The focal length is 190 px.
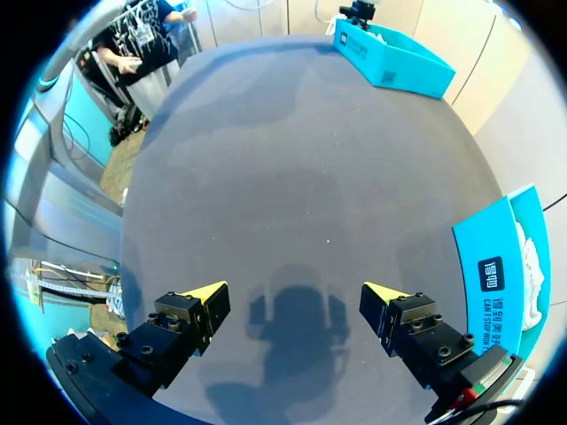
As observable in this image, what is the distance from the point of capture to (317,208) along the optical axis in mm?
271

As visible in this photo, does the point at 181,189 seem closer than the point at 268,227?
No

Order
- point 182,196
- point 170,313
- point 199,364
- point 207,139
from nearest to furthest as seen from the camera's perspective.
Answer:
1. point 170,313
2. point 199,364
3. point 182,196
4. point 207,139

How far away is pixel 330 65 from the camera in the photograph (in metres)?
0.426

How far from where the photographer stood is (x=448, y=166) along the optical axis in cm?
30.2

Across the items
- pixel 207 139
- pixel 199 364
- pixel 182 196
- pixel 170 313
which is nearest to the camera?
pixel 170 313

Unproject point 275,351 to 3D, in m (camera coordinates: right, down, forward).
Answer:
(-0.029, 0.183, 0.204)

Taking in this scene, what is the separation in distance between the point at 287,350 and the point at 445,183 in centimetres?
41.1

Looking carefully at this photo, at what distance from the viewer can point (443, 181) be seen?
28.9cm

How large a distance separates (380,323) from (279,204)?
0.718ft

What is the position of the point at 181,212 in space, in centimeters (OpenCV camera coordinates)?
(-19.3, -0.8, 27.1)

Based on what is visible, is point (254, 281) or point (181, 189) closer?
point (254, 281)

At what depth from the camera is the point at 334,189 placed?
28.1 cm

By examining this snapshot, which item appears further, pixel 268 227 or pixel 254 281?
pixel 268 227

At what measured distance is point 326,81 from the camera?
0.386 metres

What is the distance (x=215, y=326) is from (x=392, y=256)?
24.6 centimetres

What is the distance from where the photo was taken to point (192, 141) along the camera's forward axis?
1.060ft

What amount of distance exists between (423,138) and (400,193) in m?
0.189

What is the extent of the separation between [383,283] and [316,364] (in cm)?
14.9

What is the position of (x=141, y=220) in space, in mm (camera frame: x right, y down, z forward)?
(-297, 6, 267)

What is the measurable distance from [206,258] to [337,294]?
0.191m

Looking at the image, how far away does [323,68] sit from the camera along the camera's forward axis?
415 mm

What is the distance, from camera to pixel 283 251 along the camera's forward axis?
0.824ft
